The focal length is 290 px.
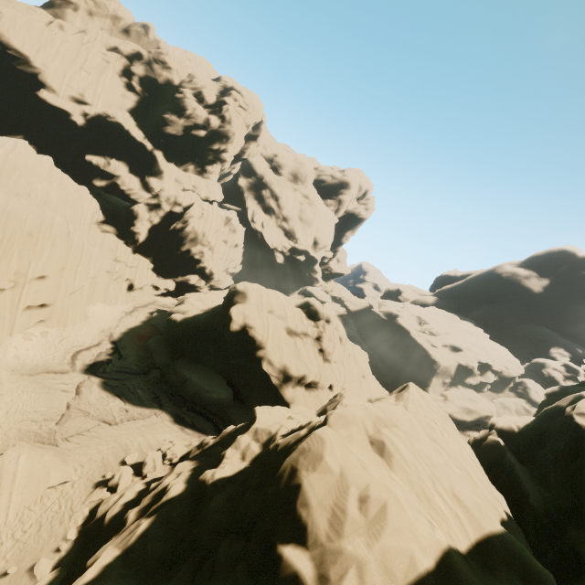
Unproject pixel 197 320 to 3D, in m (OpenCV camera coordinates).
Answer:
(-9.61, 2.83, 29.70)

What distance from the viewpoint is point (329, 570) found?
7207mm

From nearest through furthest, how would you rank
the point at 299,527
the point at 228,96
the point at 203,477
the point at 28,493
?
1. the point at 299,527
2. the point at 203,477
3. the point at 28,493
4. the point at 228,96

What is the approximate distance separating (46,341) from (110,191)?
25.6m

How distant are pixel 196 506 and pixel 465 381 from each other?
50.0m

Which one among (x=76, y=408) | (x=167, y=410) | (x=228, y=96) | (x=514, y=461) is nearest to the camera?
(x=514, y=461)

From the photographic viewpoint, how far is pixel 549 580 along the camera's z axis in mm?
7848

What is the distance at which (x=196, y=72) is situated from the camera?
165 ft

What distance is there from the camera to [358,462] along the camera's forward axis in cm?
959

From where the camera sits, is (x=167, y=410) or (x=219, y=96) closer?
(x=167, y=410)

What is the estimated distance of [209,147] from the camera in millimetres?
48031

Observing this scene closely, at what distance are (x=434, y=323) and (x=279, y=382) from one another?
46.1m

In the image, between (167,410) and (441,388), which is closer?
(167,410)

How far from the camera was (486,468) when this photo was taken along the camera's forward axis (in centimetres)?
1980

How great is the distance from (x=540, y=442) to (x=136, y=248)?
4867cm

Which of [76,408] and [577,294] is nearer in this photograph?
[76,408]

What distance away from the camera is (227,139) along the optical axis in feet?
160

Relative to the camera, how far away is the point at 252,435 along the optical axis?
14938mm

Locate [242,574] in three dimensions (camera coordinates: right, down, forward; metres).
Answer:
(-1.38, 7.80, 8.09)

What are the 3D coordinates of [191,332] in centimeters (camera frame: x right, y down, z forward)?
(-1021, 402, 2956)

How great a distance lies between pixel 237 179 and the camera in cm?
7256

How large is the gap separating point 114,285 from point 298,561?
4061cm

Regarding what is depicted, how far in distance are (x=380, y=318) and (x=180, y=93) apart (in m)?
53.9
